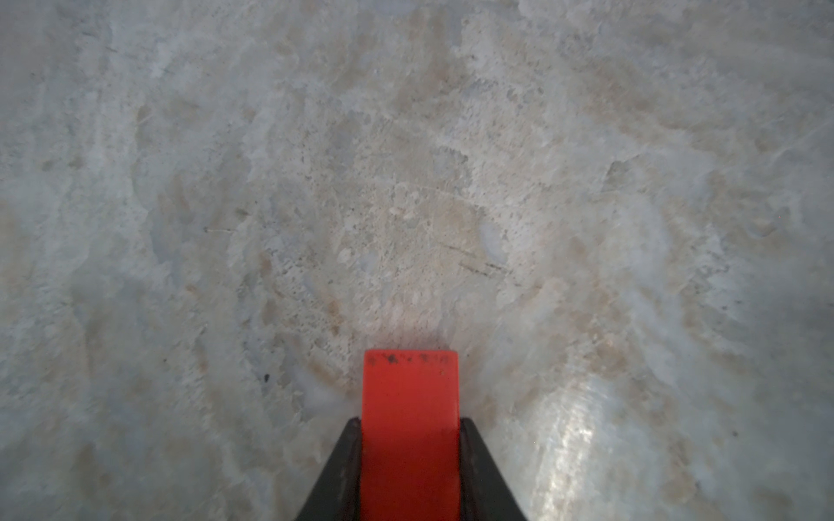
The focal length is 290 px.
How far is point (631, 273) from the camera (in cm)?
10.9
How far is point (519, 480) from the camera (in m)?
0.10
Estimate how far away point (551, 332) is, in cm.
10.6
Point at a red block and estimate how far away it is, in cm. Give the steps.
Pixel: (409, 485)
Edge pixels: (362, 435), (458, 435)
Apparent size = 458 − 362 = 96 px
Real size ≈ 2.9 cm
Depth = focal length × real size / apparent size = 290 × 2.9 / 96 = 8.8 cm
